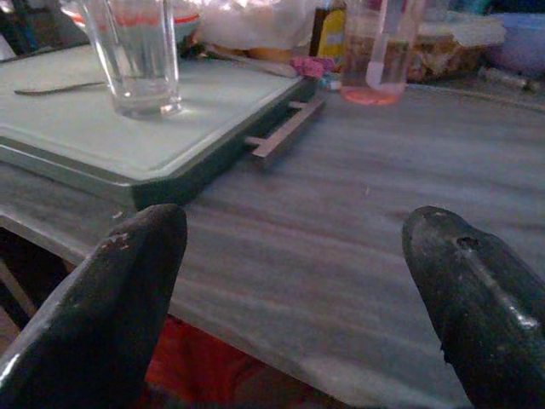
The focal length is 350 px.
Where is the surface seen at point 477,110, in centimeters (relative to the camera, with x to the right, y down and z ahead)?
(22.3, -10.4, 38.3)

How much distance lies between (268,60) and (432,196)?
299mm

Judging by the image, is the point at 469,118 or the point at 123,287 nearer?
the point at 123,287

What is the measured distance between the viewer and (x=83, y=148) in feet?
0.821

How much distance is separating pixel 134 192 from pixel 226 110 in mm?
137

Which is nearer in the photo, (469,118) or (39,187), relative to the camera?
(39,187)

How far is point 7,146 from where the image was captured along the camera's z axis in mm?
256

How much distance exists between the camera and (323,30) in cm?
44.2

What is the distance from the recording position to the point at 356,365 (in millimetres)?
145

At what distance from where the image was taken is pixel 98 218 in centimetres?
21.6

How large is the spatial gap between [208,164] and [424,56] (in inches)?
13.34

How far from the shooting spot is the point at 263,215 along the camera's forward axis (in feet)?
0.733

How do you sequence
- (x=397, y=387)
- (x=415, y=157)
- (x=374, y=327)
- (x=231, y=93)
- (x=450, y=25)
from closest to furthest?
(x=397, y=387), (x=374, y=327), (x=415, y=157), (x=231, y=93), (x=450, y=25)

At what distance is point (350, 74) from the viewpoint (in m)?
0.384

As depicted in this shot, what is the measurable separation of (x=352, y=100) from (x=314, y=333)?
0.304m

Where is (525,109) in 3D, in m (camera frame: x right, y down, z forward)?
(0.282, -0.107, 0.389)

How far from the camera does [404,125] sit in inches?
13.48

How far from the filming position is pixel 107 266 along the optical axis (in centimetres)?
6.4

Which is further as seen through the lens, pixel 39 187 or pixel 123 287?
pixel 39 187

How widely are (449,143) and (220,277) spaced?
0.801 ft

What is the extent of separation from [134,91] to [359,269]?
226mm

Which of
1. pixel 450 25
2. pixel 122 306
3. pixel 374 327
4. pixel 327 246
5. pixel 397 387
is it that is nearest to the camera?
pixel 122 306

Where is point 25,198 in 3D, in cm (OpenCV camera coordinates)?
(-16.8, -0.4, 23.1)
